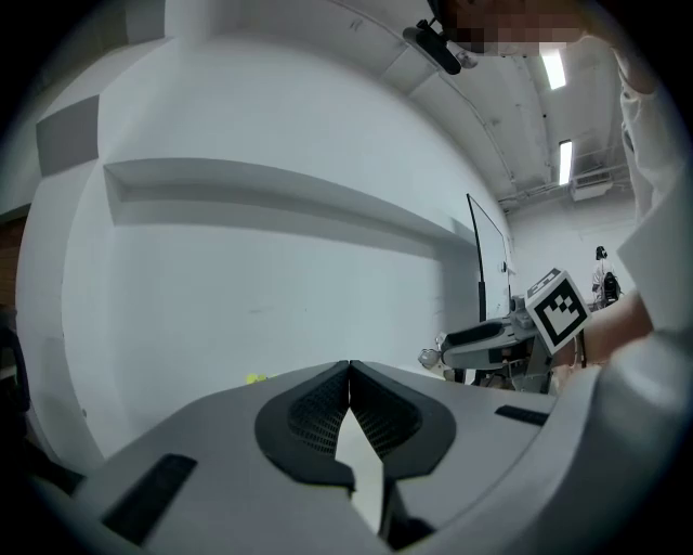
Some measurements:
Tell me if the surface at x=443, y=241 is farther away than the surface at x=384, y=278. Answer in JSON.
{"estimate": true}

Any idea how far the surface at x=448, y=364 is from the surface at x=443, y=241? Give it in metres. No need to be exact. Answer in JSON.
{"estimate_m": 1.13}

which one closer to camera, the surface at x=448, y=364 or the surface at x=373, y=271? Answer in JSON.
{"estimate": "surface at x=448, y=364"}

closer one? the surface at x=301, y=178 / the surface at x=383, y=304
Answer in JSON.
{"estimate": "surface at x=301, y=178"}

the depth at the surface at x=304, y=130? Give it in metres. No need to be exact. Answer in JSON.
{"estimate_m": 0.46}

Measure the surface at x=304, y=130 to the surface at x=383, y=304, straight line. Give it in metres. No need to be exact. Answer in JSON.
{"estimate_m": 0.78}

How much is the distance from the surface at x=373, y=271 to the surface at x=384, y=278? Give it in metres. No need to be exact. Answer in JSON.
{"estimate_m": 0.08}

